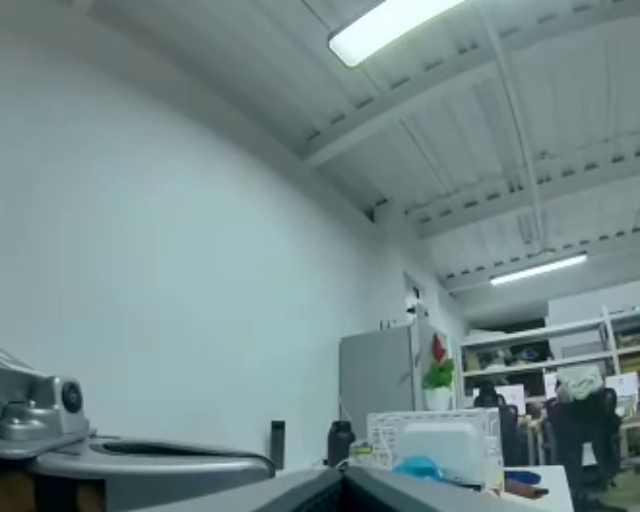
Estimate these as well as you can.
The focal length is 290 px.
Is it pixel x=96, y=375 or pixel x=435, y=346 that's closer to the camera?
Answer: pixel x=96, y=375
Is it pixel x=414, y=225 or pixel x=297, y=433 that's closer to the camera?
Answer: pixel x=297, y=433
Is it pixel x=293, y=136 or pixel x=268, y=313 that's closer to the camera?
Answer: pixel x=268, y=313
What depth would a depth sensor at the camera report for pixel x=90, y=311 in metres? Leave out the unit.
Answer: 0.86
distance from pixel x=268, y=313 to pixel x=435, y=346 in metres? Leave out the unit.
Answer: 0.96
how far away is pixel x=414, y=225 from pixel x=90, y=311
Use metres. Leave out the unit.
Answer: 2.70
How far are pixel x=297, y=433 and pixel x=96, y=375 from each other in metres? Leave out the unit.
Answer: 0.96
